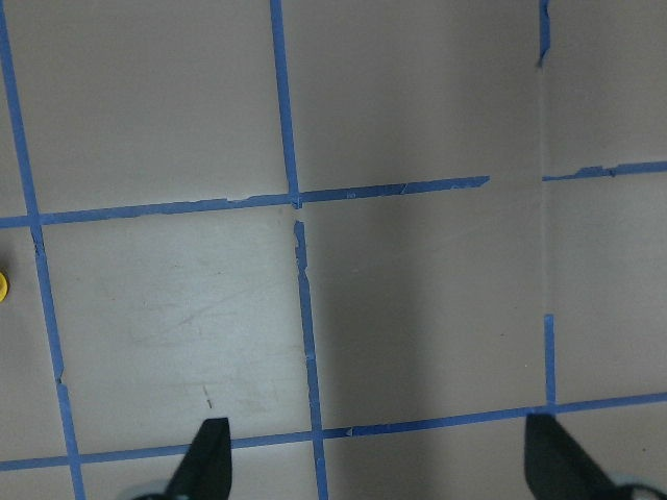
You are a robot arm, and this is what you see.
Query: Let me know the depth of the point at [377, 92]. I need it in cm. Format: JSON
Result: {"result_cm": 43.2}
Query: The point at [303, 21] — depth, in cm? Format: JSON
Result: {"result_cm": 41.9}
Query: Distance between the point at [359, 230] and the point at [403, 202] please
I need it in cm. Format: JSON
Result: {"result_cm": 4.9}
